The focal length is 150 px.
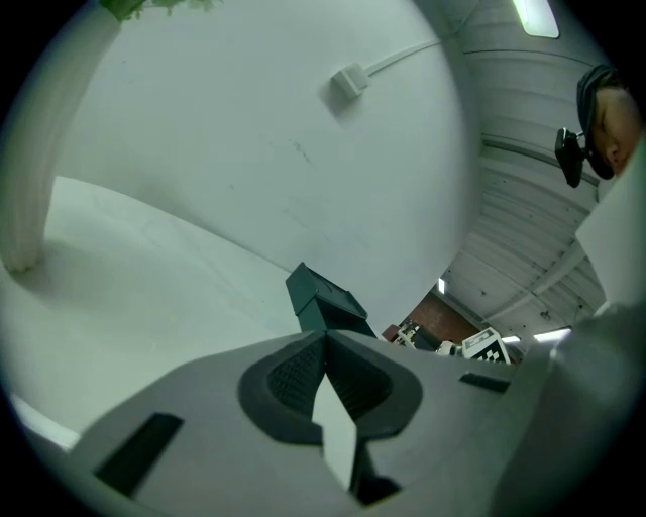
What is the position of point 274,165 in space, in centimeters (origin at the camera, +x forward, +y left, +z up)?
(34.6, 12.7, 23.6)

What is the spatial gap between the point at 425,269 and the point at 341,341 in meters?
1.381

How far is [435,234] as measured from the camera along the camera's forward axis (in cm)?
96.0

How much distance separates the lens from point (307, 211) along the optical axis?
45.4cm

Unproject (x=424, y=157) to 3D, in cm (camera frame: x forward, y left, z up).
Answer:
(55.8, -47.0, 46.7)

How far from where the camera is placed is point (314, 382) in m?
0.087

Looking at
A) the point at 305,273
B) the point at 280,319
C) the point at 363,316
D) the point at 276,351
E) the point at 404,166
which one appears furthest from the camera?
the point at 404,166

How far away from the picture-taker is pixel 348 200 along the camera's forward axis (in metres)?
0.501

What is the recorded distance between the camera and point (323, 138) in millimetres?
363

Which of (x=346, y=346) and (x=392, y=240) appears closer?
(x=346, y=346)

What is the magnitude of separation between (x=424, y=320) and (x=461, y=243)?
389.9 cm

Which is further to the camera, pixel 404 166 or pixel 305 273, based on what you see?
pixel 404 166

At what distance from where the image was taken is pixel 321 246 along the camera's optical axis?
54.5 cm

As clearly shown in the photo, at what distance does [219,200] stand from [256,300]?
0.867 feet

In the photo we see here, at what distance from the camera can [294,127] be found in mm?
317

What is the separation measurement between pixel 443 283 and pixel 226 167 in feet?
17.912

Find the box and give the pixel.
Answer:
(321, 302)

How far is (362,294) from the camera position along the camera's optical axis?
843 mm
